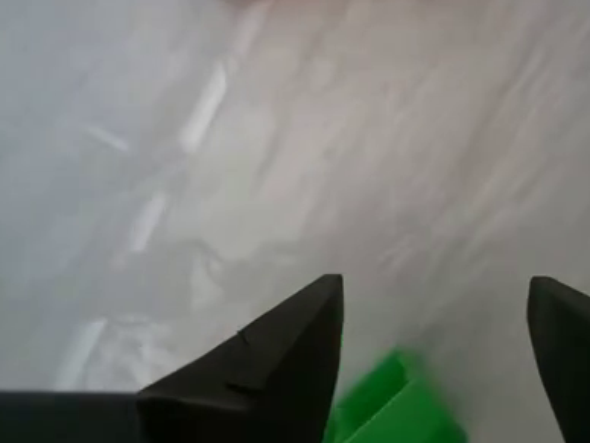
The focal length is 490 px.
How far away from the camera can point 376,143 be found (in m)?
0.189

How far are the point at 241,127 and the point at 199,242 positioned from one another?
1.88 inches

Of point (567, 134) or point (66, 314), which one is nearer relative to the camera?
point (567, 134)

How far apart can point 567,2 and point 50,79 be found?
20.5cm

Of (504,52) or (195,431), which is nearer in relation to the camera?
(195,431)

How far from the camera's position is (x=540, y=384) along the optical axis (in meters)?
0.180

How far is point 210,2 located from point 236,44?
20mm

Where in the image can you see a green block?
(396,423)

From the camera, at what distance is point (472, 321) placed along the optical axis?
184mm

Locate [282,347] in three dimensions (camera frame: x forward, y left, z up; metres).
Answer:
(0.072, 0.002, -0.018)

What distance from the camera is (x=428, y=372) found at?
0.186 meters

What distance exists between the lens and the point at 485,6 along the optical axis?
181mm

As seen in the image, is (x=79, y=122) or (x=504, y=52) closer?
(x=504, y=52)

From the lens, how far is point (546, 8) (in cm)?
17.8

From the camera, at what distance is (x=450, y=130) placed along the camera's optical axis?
18.4cm

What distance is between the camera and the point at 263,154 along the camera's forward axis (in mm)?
195

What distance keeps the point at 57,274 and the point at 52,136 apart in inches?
2.13

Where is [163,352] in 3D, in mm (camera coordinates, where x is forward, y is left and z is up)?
(202, 50, -51)
